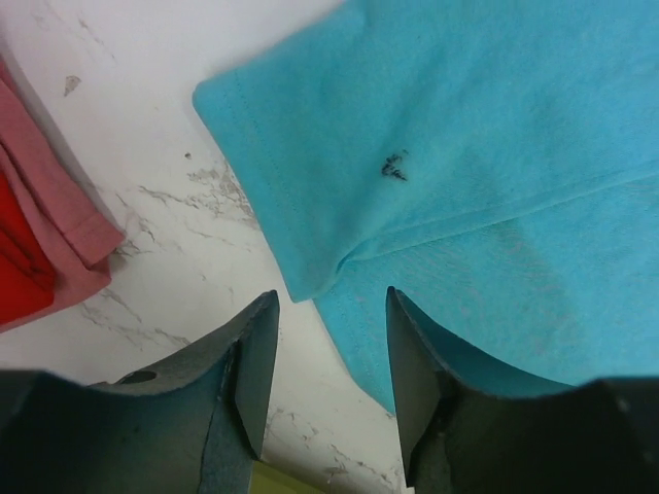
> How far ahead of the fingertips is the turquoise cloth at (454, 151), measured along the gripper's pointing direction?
approximately 51 millimeters
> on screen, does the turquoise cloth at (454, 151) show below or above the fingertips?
above
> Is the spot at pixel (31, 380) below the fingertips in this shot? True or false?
true
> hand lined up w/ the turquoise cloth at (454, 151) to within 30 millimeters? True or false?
false
